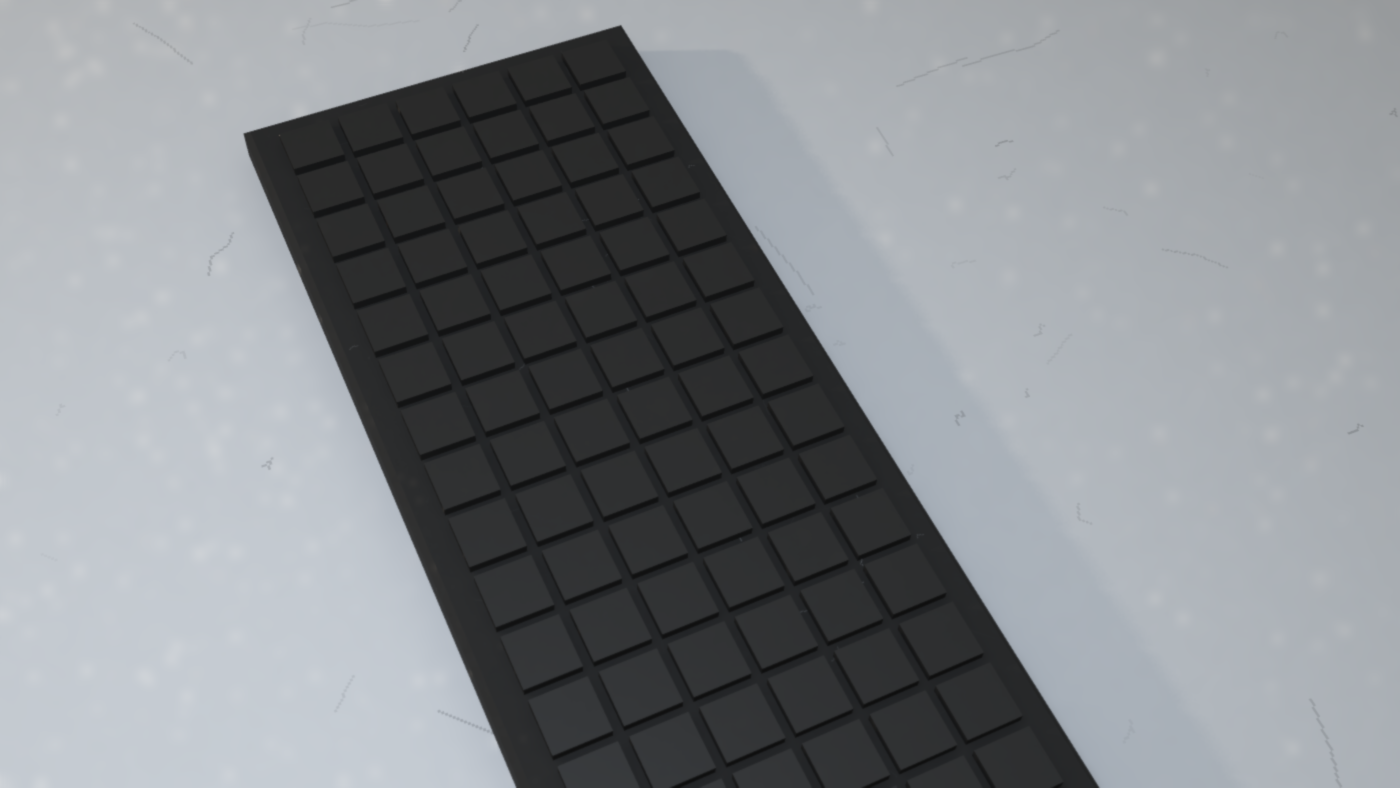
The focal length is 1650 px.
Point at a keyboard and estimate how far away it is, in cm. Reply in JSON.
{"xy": [635, 449], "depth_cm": 45.7}
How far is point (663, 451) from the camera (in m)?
0.454
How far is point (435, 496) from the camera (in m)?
0.446
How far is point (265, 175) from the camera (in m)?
0.511
